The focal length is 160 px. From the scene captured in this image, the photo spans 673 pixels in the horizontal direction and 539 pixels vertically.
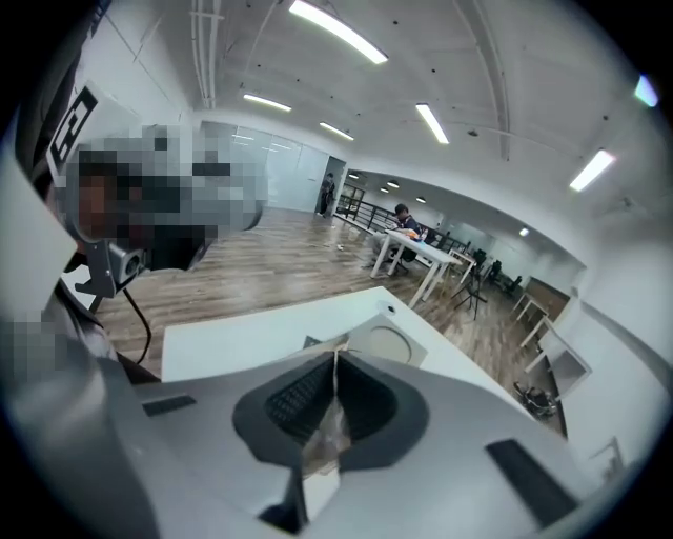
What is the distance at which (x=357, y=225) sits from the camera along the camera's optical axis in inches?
222.69

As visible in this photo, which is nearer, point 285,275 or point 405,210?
point 285,275

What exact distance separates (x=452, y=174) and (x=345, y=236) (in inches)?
128.57

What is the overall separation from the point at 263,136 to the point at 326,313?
222.80 inches

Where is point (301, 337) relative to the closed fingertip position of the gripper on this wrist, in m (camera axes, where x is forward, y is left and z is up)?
(0.173, 0.062, -0.068)

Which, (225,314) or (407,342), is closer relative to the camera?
(407,342)

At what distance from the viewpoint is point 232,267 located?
1584mm

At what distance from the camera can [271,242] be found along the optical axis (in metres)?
2.451

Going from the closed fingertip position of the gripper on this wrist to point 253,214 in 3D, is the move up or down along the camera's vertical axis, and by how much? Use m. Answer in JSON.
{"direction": "up", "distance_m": 0.091}

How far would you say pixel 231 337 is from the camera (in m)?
0.226

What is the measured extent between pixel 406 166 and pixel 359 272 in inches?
155.00

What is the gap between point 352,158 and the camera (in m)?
5.416

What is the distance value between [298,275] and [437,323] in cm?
188.8

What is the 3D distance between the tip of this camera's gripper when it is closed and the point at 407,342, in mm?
203

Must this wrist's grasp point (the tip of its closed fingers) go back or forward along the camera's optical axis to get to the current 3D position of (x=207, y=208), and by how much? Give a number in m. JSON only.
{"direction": "back", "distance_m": 0.030}

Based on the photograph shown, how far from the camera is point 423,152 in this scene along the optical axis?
138.61 inches

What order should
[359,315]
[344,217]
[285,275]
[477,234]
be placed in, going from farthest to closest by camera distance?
[344,217], [477,234], [285,275], [359,315]

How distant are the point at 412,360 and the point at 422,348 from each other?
4.1cm

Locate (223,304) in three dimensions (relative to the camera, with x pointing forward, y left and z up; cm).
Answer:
(113.6, 95.2, -26.8)

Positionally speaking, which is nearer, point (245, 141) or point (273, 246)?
point (273, 246)

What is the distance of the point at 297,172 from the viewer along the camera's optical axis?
4.714 metres

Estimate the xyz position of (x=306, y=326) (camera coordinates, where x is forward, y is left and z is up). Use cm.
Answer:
(30.5, 6.4, -10.9)

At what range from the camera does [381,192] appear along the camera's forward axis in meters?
5.663

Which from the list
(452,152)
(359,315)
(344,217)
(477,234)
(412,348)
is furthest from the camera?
(344,217)

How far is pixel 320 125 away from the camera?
4.173 metres

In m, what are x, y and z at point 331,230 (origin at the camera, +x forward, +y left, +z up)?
(4.242, 0.180, 1.159)

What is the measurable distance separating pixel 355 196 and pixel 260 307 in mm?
5668
